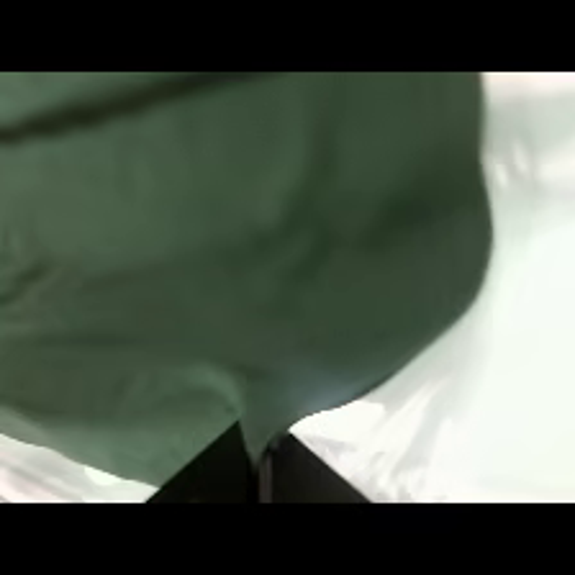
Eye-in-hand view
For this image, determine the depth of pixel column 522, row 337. 20.7 cm
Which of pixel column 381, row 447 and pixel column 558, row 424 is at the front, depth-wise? pixel column 558, row 424
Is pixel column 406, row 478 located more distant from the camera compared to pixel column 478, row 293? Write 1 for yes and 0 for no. 1
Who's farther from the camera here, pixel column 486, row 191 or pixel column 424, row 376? pixel column 424, row 376
